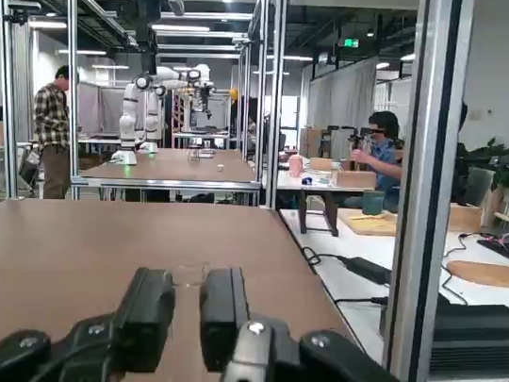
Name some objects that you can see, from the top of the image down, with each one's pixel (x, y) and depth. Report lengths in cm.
- green exit sign: [351, 42], 602.0 cm
- pink cup: [296, 161], 276.0 cm
- cardboard box: [316, 163], 290.7 cm
- cardboard box: [342, 178], 229.0 cm
- gray office chair: [479, 184], 221.3 cm
- green cup: [372, 202], 153.0 cm
- cardboard box: [465, 219], 135.6 cm
- wooden cutting board: [384, 224], 137.2 cm
- black power adapter: [371, 272], 92.5 cm

